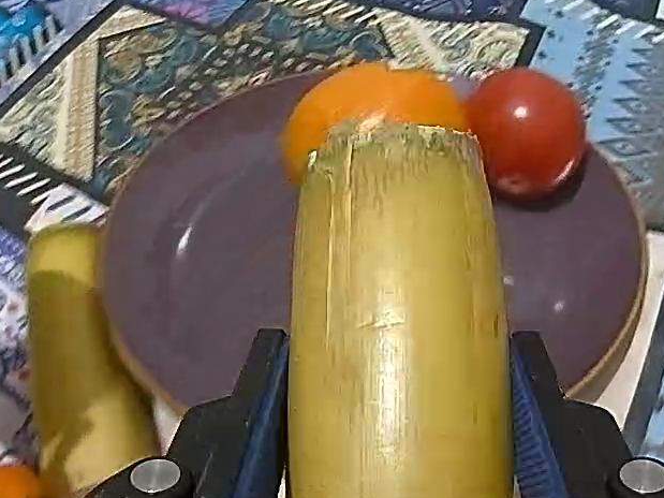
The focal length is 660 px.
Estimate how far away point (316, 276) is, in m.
0.106
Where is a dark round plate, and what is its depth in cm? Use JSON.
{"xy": [198, 228], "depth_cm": 24.5}
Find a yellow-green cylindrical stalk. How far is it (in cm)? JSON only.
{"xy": [396, 397], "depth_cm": 9.3}
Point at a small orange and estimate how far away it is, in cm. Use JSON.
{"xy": [371, 92], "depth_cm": 22.0}
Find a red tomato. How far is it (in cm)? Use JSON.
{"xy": [527, 121], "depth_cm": 23.0}
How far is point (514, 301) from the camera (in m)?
0.214
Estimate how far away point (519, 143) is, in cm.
23.0
